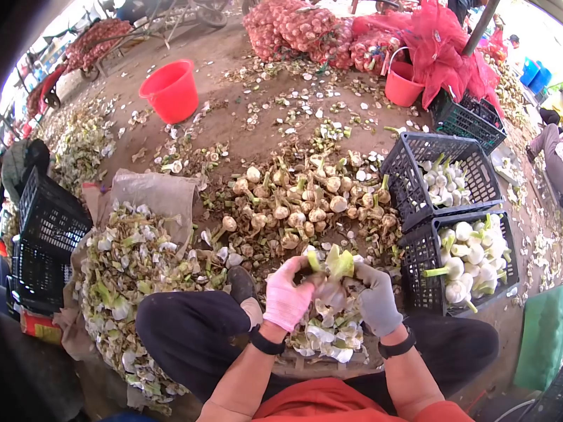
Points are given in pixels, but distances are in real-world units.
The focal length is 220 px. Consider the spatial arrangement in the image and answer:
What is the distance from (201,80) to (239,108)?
46.1 centimetres

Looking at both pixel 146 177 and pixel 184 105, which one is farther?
pixel 184 105

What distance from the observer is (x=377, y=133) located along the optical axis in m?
0.898

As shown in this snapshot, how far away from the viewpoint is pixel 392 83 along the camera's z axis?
2.939ft

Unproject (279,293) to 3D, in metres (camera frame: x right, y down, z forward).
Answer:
(-0.005, 0.121, 0.303)

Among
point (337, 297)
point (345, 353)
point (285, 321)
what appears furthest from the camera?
point (345, 353)

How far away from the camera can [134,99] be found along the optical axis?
1.158 metres

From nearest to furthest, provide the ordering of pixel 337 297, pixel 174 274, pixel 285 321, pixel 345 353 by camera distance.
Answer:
pixel 285 321 → pixel 337 297 → pixel 345 353 → pixel 174 274

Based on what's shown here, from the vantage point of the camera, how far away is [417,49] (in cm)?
69.7

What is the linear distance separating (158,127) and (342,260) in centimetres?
119.4

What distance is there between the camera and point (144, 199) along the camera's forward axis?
77.5cm

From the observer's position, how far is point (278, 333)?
28.7cm

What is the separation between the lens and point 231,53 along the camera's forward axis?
131.3 cm

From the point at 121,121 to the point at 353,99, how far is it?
149.7cm

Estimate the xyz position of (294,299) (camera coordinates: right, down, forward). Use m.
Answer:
(0.017, 0.128, 0.297)

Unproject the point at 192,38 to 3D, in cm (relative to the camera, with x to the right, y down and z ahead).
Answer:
(-90.8, -158.7, 140.7)

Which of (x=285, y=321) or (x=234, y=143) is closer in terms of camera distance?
(x=285, y=321)

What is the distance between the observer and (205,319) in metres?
0.351

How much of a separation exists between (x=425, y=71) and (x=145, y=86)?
1.482 meters

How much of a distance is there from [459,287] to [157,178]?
43.42 inches

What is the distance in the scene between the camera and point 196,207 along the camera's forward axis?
80.6 centimetres

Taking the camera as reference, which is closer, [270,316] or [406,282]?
[270,316]

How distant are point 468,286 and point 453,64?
1054 millimetres
